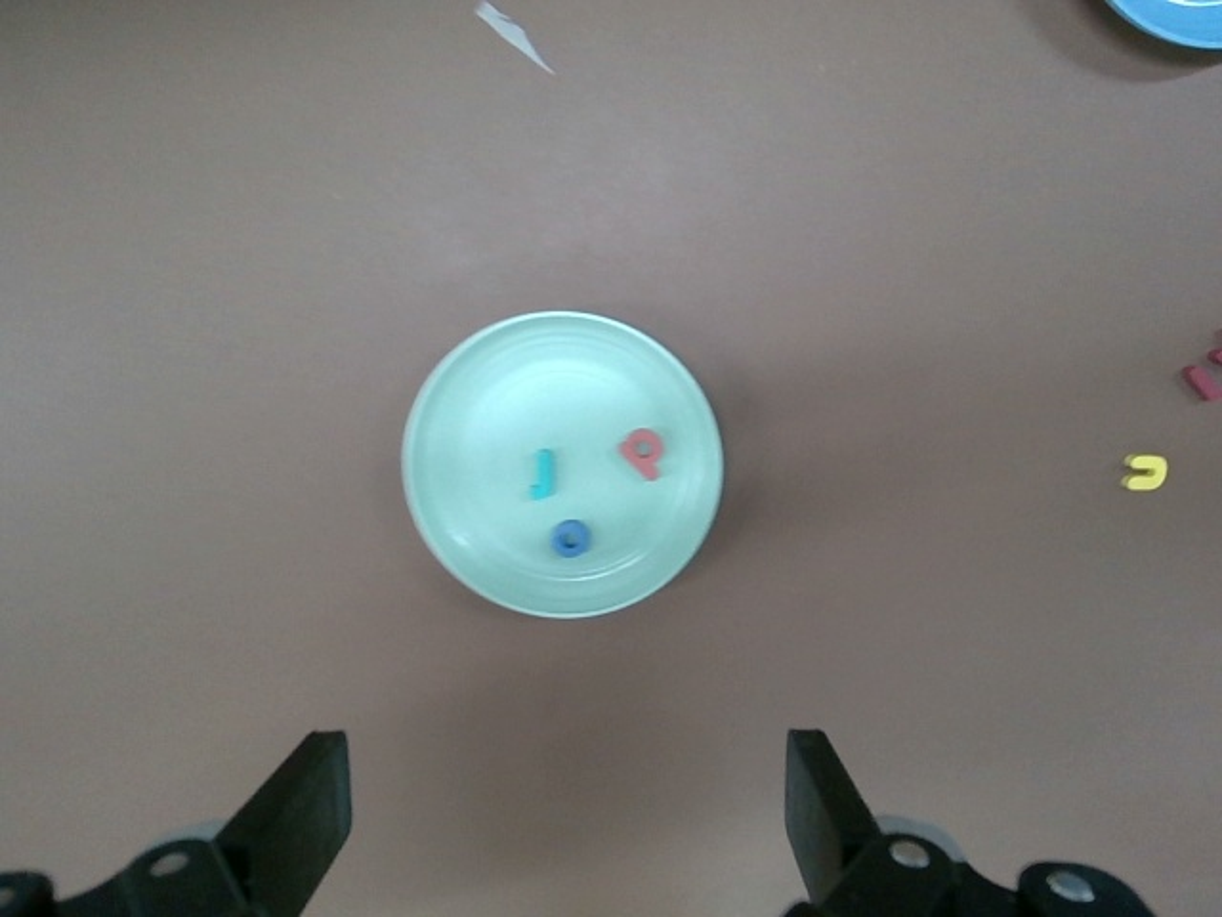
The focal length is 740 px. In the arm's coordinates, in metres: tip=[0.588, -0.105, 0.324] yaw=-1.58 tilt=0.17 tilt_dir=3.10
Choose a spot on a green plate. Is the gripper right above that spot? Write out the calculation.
Green plate: pixel (562, 444)
Spot straight below the gripper: (602, 436)
Error right in the picture ≈ -0.026 m
Error up in the picture ≈ -0.004 m
Picture right, in the arm's axes = (cos(yaw), sin(yaw)) = (cos(-1.58), sin(-1.58)) = (-0.009, -1.000)
Picture up, in the arm's axes = (-sin(yaw), cos(yaw)) = (1.000, -0.009)
Move = error right * picture right + error up * picture up = -0.026 * (-0.009, -1.000) + (-0.004) * (1.000, -0.009) = (-0.004, 0.026) m
New position = tip + move = (0.588, -0.105) + (-0.004, 0.026) = (0.584, -0.079) m
Length of the move = sqrt((-0.004)^2 + 0.026^2) = 0.026 m
Lined up (within 0.02 m)? 0.026 >= 0.02, so no
